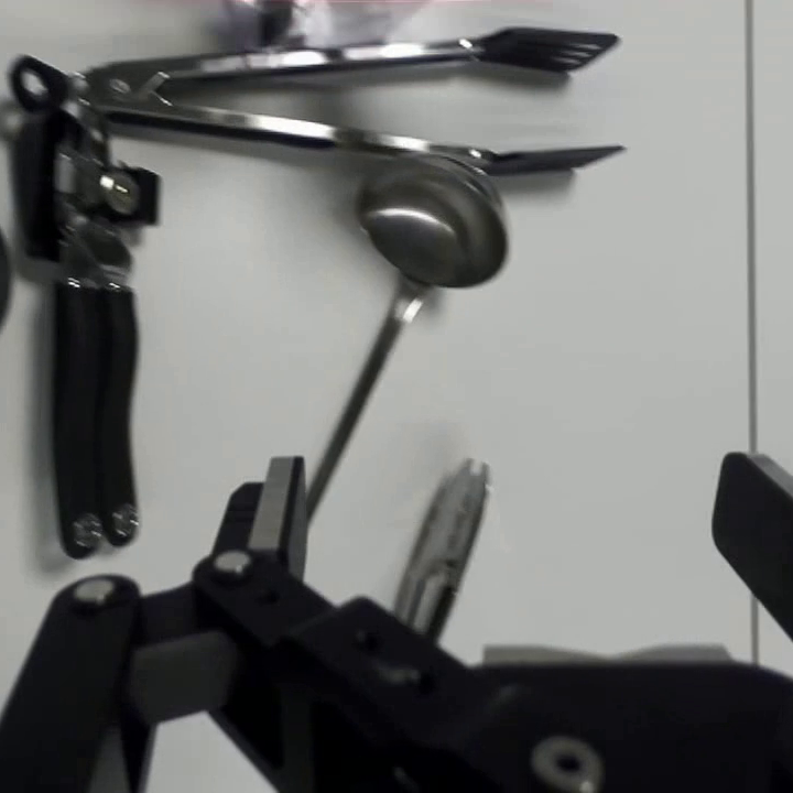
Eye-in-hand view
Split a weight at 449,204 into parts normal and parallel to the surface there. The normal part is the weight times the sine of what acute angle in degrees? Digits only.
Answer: 27
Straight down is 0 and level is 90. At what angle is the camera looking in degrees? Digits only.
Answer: 25
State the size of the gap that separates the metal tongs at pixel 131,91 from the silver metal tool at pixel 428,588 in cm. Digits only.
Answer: 17.8
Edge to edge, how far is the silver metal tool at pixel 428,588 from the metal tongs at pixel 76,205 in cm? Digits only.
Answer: 16.7
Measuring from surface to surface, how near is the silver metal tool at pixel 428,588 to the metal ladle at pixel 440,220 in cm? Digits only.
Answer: 6.3
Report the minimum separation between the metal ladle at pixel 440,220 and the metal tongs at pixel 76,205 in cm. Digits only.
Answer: 10.5
